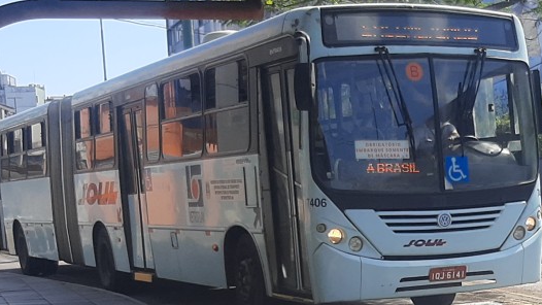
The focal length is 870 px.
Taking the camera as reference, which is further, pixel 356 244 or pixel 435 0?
pixel 435 0

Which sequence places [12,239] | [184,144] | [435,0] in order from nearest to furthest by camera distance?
[184,144] → [435,0] → [12,239]

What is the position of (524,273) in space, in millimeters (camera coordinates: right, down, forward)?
(2594, 1237, 8845)

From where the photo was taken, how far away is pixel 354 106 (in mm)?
8468

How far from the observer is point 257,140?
370 inches

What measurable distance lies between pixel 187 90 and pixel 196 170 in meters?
1.08

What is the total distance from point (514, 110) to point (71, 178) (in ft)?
31.1

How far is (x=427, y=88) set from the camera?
8.70m

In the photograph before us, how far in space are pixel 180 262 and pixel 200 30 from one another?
161 feet

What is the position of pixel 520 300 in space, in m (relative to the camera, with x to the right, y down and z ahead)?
(3.19, 1.89, 11.06)

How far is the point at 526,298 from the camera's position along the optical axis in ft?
36.8

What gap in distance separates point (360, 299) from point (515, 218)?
1.92m

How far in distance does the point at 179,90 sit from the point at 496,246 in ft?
15.6

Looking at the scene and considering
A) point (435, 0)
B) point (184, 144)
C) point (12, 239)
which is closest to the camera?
point (184, 144)

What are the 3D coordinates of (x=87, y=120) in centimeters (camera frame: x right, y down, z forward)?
(-325, -57, 1538)

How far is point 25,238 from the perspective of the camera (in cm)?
1952

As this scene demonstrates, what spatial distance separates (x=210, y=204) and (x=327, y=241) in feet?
8.78

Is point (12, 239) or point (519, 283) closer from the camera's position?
point (519, 283)

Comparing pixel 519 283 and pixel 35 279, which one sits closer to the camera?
pixel 519 283

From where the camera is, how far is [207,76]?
10.6m

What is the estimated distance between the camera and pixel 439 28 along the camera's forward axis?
8977 mm

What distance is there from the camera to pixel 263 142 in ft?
30.3

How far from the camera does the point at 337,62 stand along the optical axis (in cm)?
854
